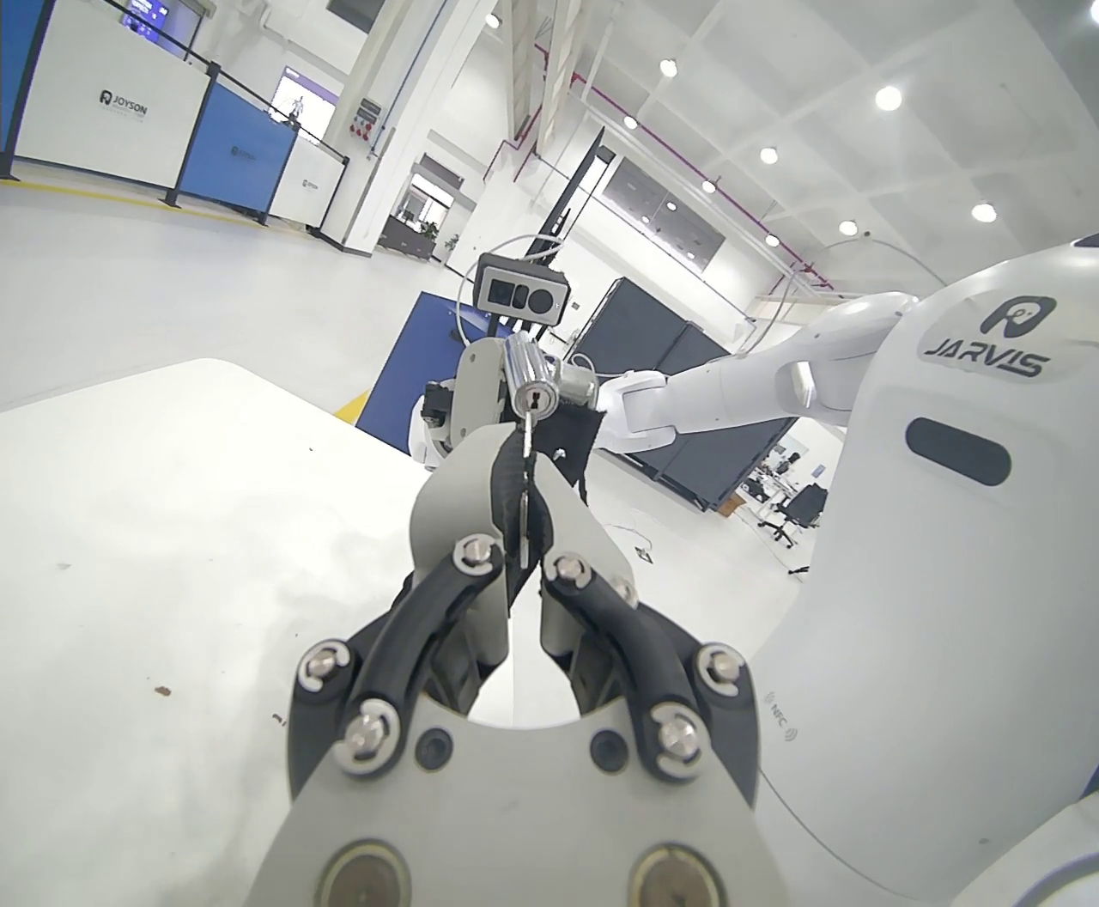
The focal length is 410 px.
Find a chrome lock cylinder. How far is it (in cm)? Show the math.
Position in the image: (534, 378)
Edges: (508, 384), (548, 371)
Apparent span = sqrt((548 - 508)**2 + (384 - 371)**2) = 42 px
Physical span ~ 1.8 cm
Depth = focal length * physical span / apparent span = 410 * 1.8 / 42 = 17.6 cm
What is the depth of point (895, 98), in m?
2.967
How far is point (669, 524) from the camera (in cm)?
360.3
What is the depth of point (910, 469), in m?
0.254
